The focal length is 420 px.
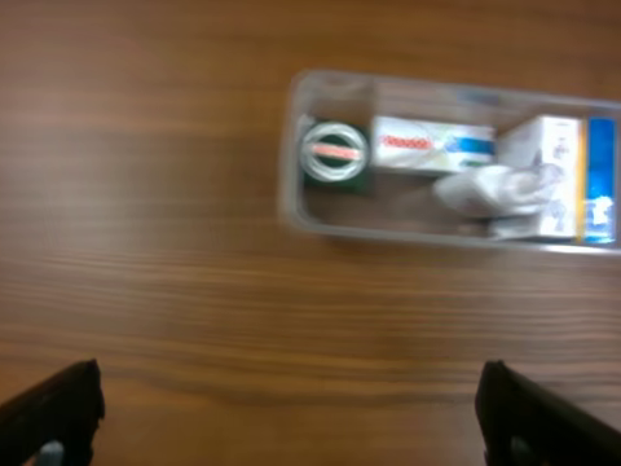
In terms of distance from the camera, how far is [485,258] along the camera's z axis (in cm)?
45.0

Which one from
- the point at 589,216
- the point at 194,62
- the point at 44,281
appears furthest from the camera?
the point at 194,62

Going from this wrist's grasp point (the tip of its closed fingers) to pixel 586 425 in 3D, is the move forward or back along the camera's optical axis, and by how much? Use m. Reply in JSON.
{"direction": "back", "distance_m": 0.028}

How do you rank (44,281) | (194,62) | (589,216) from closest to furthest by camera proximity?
(589,216)
(44,281)
(194,62)

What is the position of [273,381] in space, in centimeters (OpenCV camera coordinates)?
(-3.7, 14.8, 41.7)

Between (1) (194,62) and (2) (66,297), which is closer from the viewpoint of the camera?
(2) (66,297)

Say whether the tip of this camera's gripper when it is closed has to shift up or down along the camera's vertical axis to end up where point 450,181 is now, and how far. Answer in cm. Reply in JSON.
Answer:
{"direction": "up", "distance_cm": 8.3}

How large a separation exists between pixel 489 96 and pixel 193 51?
0.974 ft

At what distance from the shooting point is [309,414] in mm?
419

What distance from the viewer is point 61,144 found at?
41.1cm

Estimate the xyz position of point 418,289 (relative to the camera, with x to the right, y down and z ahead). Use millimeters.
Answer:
(111, 58, 440)

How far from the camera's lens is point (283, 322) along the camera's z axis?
422 millimetres

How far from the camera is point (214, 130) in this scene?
16.87 inches

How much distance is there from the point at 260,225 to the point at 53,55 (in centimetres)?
27.6

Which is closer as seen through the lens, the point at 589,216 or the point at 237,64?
the point at 589,216

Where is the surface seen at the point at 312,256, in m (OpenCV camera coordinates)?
(0.001, 0.024, 0.430)

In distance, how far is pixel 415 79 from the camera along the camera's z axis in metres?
0.46

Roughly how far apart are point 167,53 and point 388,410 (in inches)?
17.00

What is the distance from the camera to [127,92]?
42.2 centimetres

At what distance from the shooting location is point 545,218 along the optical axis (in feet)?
1.21

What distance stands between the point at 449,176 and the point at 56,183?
1.284ft

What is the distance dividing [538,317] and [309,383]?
252mm

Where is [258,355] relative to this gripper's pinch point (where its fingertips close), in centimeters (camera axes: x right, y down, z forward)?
(-4.8, 8.8, 32.2)

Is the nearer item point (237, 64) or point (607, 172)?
point (607, 172)

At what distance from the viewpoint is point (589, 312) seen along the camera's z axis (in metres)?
0.46

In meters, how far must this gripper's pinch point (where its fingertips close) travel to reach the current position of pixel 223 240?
0.34

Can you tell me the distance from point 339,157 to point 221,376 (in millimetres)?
244
